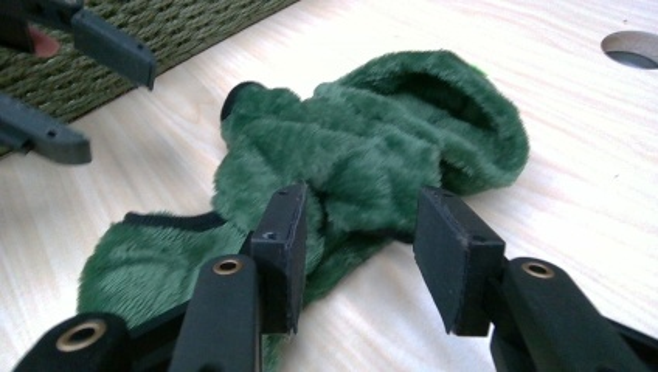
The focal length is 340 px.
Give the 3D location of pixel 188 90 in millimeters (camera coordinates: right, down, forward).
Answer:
(-123, -84, 296)

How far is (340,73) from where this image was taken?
28.3cm

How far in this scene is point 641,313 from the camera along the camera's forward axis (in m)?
0.154

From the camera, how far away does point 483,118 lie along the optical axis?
183 millimetres

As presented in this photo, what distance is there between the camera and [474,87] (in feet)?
0.593

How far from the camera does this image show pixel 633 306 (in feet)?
0.513

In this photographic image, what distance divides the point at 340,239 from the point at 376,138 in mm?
53

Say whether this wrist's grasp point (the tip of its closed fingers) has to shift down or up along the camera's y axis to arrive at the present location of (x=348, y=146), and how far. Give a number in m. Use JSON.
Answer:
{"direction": "up", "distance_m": 0.025}

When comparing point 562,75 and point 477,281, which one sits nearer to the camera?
point 477,281

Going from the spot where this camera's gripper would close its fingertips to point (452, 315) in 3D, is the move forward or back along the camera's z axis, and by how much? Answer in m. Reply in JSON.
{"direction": "back", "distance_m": 0.035}

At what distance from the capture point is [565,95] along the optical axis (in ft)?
0.778

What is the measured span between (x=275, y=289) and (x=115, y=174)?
0.232 meters

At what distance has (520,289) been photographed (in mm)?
61

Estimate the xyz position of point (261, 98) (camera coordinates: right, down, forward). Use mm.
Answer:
(-41, -54, 206)

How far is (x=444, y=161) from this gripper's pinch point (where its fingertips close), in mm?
79

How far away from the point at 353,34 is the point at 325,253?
0.228 metres

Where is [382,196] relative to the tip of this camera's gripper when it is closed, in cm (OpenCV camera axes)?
(1.6, -0.2, 4.2)

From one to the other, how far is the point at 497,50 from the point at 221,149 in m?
0.235

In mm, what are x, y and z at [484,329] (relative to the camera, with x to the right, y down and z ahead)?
(35, 33, 76)

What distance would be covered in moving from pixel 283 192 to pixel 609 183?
0.200m

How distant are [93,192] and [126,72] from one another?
0.109m

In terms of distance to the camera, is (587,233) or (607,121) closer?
(587,233)

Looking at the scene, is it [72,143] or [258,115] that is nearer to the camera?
[72,143]

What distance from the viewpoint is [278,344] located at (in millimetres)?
161

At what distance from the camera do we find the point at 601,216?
18.3 cm

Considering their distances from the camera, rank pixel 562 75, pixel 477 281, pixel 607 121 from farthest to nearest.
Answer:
pixel 562 75 > pixel 607 121 > pixel 477 281

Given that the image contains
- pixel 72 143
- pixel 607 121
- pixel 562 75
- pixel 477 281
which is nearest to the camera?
pixel 477 281
